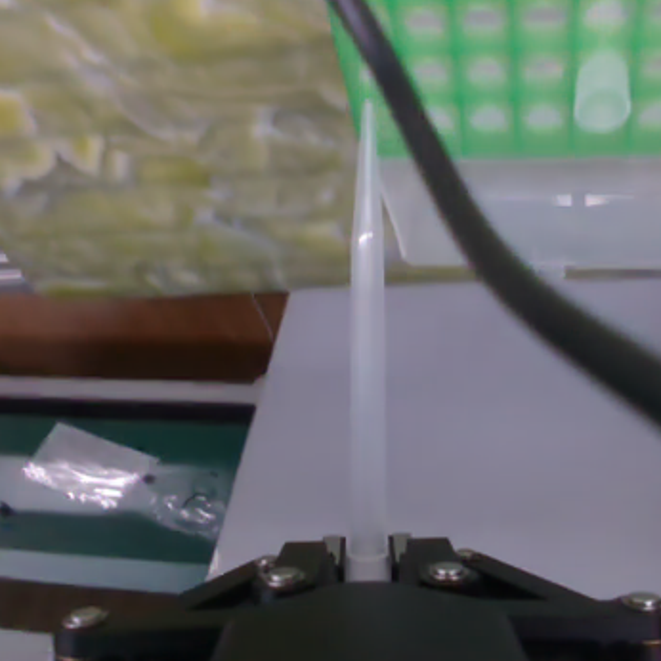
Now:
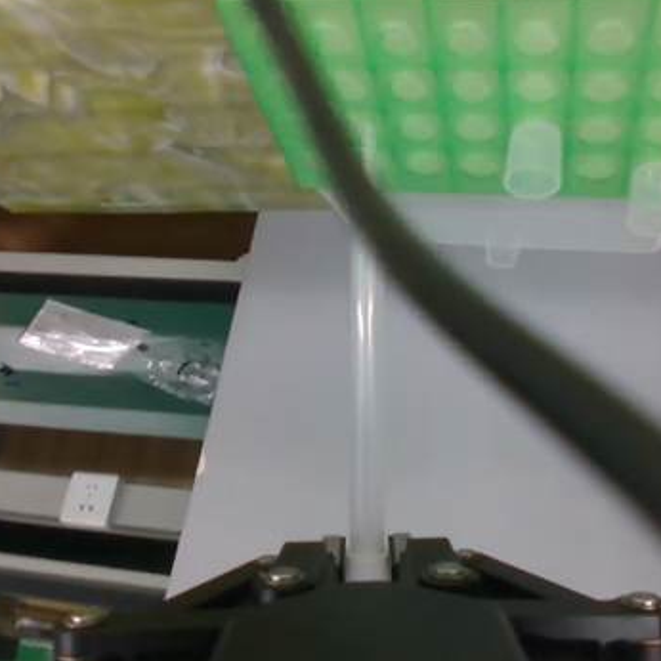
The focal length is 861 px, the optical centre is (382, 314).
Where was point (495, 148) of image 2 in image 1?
[562, 94]
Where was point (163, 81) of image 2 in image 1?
[213, 144]
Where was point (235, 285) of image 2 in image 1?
[250, 407]
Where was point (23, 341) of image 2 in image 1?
[27, 472]
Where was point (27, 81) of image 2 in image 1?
[82, 147]
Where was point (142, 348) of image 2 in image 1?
[148, 480]
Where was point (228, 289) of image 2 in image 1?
[242, 411]
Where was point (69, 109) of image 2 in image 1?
[118, 178]
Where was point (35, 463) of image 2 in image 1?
[20, 625]
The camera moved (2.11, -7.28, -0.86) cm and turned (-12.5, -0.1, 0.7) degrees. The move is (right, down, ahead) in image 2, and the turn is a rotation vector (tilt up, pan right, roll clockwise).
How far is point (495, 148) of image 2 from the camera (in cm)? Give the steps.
In image 1: (562, 94)
Lens distortion: small
Without the rotation = (562, 94) rotated by (12.5, 0.1, -0.7) degrees = (575, -124)
Parallax in y = -124 - 148 = -272 px
Pixels from centre = -124 - 314 = -438 px
Depth = (focal length * move down - pixels from centre * move ahead) / parallax = (861 * (-7.28) - (-438) * (-0.86)) / (-272) = (-6268.08 - 376.68) / (-272) = -6644.76 / (-272) = 24.4 cm
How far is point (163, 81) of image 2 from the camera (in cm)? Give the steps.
In image 1: (213, 144)
Lens distortion: small
Without the rotation = (213, 144) rotated by (12.5, 0.1, -0.7) degrees = (199, -61)
Parallax in y = -61 - 81 = -142 px
Pixels from centre = -61 - 314 = -375 px
Depth = (focal length * move down - pixels from centre * move ahead) / parallax = (861 * (-7.28) - (-375) * (-0.86)) / (-142) = (-6268.08 - 322.5) / (-142) = -6590.58 / (-142) = 46.4 cm
